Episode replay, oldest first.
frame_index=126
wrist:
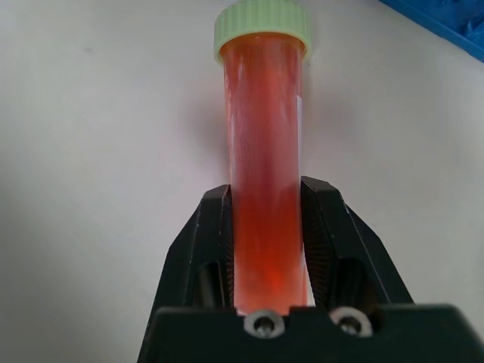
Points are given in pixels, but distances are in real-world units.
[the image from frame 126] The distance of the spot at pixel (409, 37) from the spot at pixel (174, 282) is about 13 centimeters.
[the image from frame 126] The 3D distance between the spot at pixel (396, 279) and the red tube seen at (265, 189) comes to 4 centimeters.
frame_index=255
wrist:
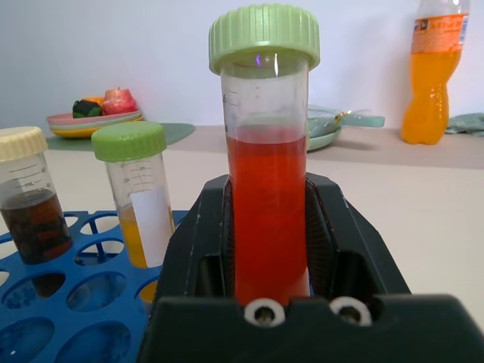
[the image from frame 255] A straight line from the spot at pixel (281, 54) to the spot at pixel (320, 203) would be 4 centimeters long.
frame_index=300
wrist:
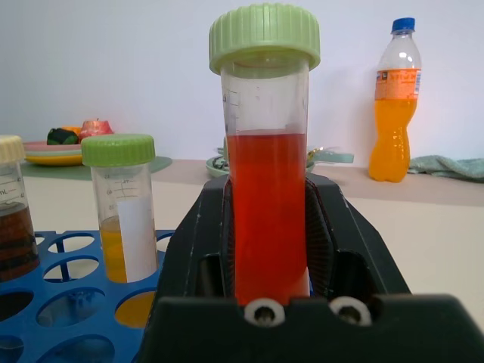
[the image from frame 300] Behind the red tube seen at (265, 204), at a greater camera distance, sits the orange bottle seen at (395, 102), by 38 centimeters.
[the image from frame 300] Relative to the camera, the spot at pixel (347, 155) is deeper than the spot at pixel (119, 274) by 28 centimeters.
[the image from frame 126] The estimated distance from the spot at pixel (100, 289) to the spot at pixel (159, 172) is 5 centimeters.
